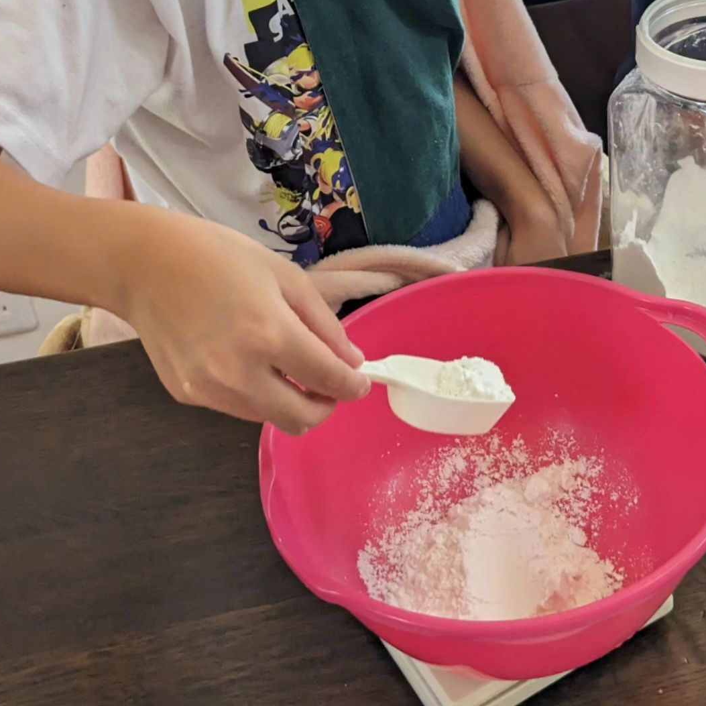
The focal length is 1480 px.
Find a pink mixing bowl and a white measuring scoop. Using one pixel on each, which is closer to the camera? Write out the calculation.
Pink mixing bowl: at (558, 388), depth: about 80.7 cm
White measuring scoop: at (432, 403), depth: about 72.7 cm
Comparison: 72.7 < 80.7
Closer: white measuring scoop
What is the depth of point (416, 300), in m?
0.786
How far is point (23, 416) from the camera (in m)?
0.810
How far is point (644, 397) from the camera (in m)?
0.762
